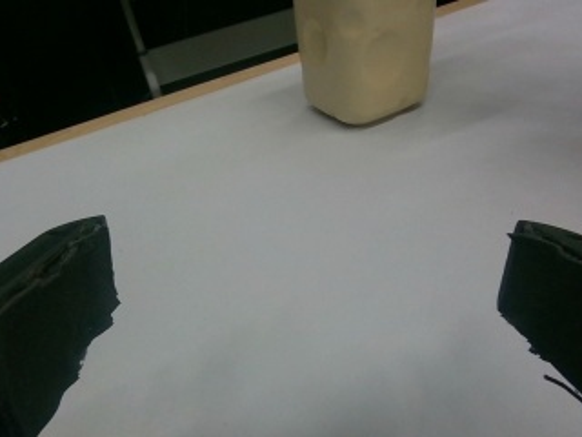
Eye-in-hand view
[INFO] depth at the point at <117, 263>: 22.6cm
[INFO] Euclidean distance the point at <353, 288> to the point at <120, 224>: 15.9cm
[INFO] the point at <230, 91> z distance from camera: 41.9cm
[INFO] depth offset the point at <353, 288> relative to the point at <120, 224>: -6.5cm
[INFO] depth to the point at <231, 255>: 21.9cm
